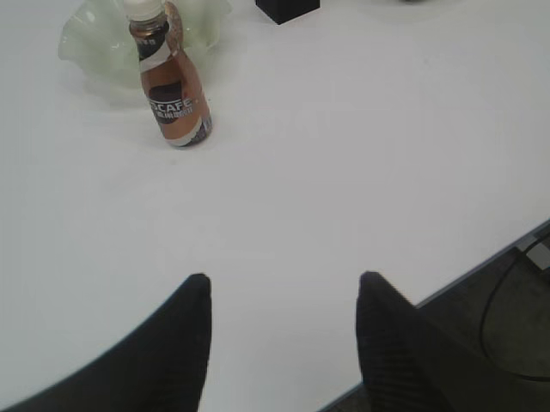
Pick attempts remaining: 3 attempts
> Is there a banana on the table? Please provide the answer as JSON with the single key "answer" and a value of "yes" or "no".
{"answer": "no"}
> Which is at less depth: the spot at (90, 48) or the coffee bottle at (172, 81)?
Comparing how far the spot at (90, 48) and the coffee bottle at (172, 81) are from the camera, the nearer is the coffee bottle.
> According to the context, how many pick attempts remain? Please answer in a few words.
3 attempts
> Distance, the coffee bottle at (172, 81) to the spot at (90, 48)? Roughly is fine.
The coffee bottle at (172, 81) and the spot at (90, 48) sit about 9 inches from each other.
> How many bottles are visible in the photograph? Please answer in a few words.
One bottle
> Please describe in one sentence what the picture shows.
The picture shows a white tabletop with a brown bottle standing beside a pale, wavy-edged dish, a black object near the top edge, and two dark gripper fingers in the foreground.
